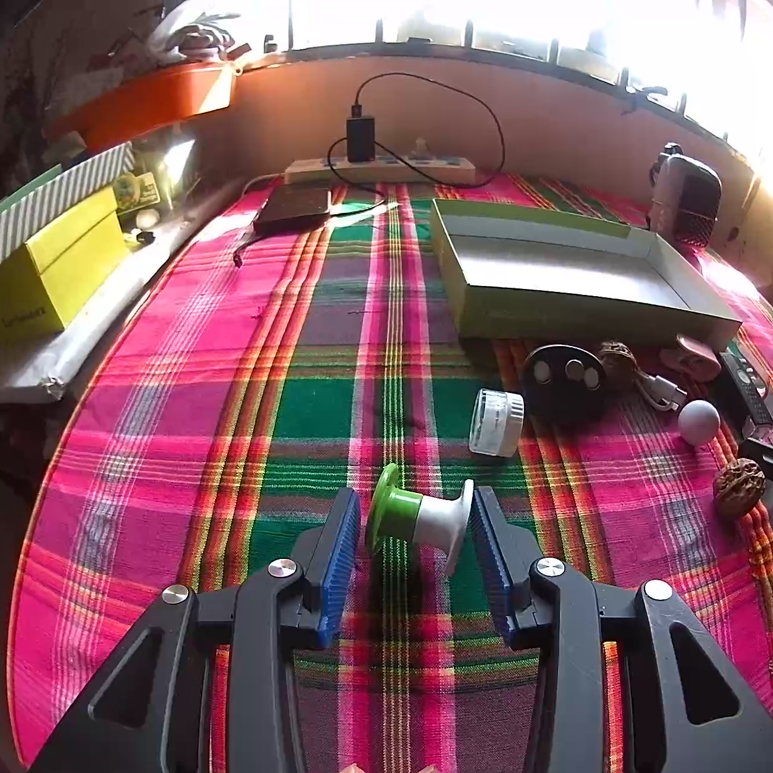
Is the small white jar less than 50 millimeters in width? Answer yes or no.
yes
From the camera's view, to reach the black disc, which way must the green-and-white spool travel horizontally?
right
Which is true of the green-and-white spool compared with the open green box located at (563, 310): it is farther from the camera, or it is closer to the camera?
closer
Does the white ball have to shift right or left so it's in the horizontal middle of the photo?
left
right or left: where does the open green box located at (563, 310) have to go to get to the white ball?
right
